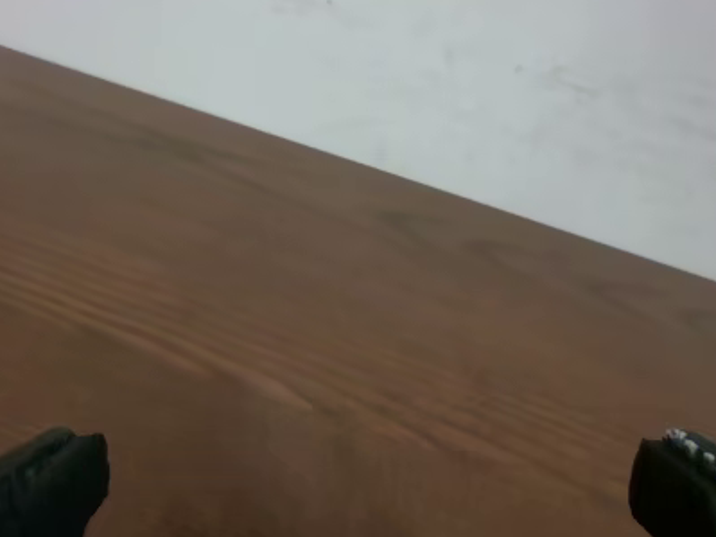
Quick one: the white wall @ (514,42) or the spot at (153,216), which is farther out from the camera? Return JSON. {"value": "white wall @ (514,42)"}
